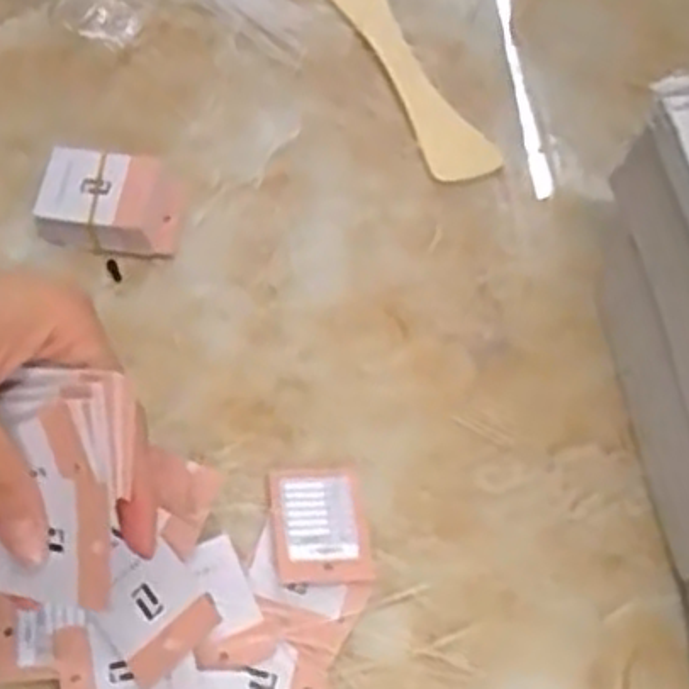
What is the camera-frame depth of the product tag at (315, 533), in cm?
43.0
